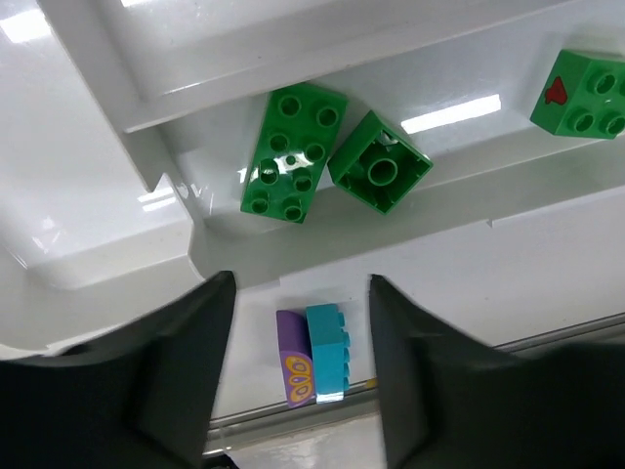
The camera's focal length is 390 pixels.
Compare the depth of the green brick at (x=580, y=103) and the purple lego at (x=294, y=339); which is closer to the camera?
the green brick
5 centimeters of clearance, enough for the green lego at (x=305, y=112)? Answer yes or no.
yes
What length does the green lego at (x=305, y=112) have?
approx. 6.3 centimeters
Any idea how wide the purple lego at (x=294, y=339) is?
approx. 1.9 centimeters
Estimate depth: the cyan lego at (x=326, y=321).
approx. 23.8 centimeters
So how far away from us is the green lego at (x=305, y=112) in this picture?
approx. 15.7 centimeters
